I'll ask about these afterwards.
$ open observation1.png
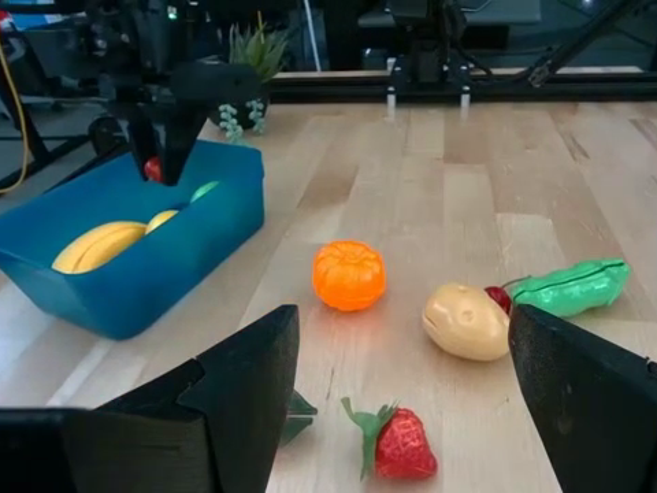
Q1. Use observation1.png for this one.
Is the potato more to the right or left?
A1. Right

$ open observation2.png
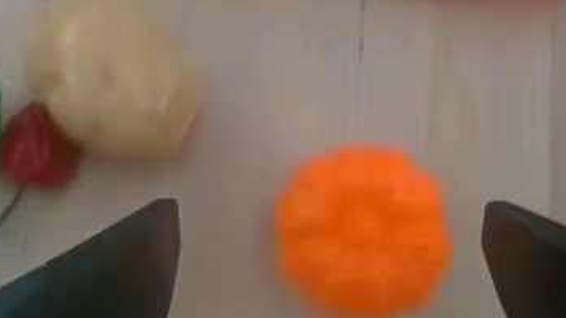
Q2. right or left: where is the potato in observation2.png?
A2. Left

